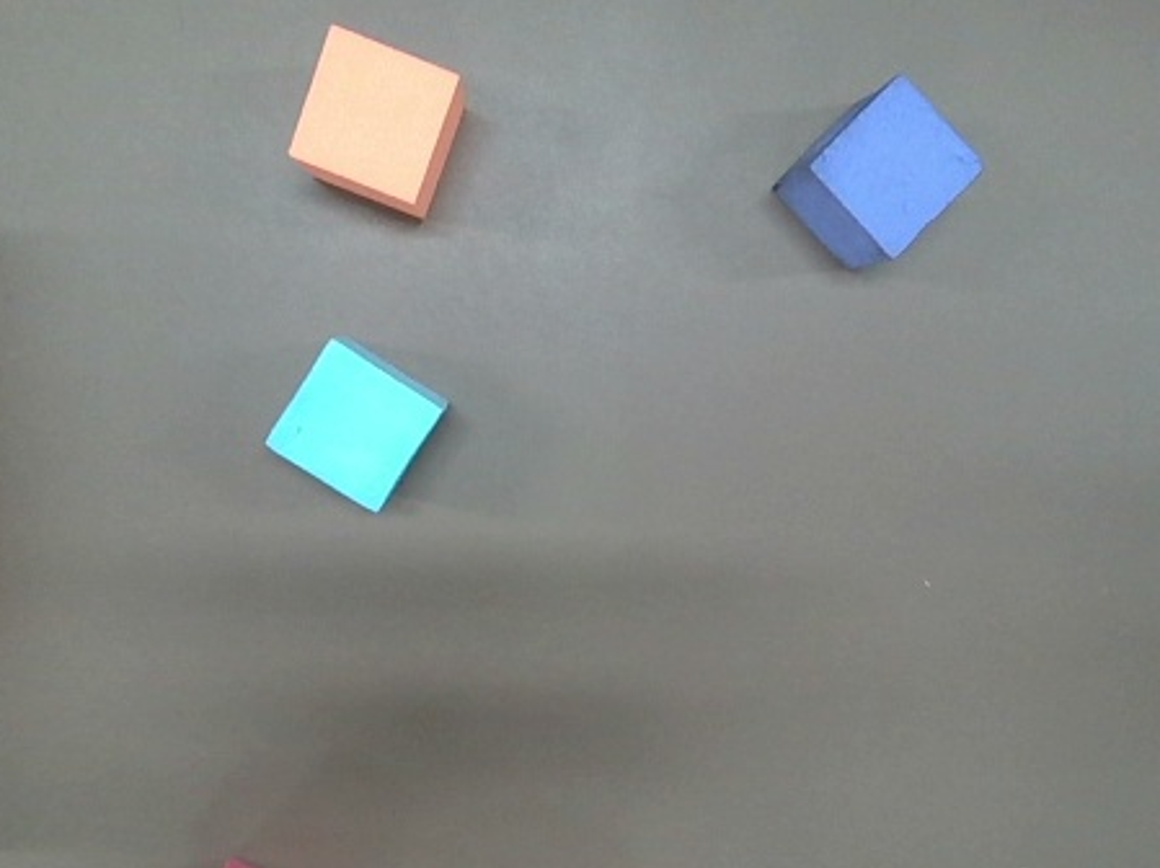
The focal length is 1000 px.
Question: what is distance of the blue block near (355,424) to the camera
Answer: About 465 mm.

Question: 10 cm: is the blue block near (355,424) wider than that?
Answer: No.

